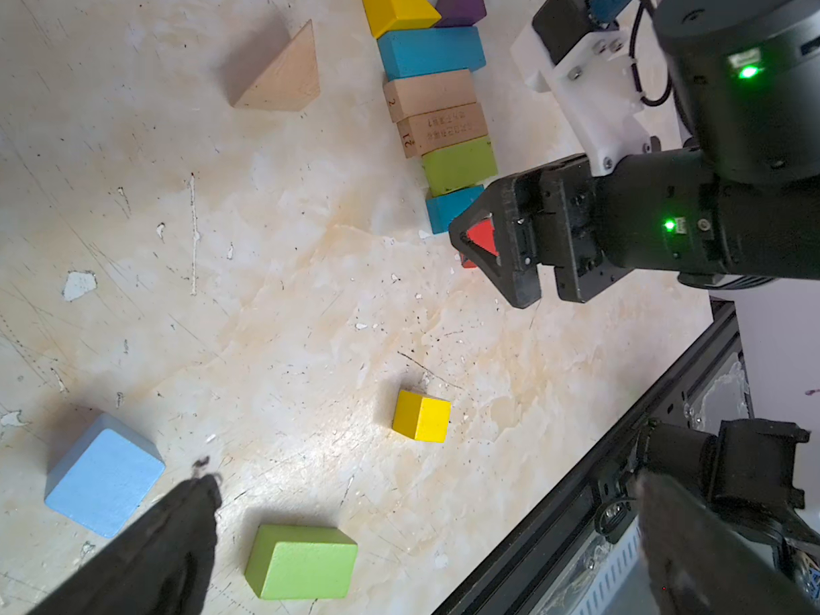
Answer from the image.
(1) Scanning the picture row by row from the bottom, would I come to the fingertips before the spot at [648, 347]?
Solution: Yes
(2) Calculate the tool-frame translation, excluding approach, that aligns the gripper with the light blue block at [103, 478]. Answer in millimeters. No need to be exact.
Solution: Left by 125mm, down by 68mm
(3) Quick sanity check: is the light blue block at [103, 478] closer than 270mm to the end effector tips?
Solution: Yes
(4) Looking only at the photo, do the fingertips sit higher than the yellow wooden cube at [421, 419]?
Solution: No
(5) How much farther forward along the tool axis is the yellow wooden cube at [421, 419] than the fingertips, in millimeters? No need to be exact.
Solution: About 144mm
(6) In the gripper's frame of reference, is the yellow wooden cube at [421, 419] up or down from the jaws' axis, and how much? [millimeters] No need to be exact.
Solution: Down by 127mm
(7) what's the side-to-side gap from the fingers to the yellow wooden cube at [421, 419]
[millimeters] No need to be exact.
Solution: Right by 2mm
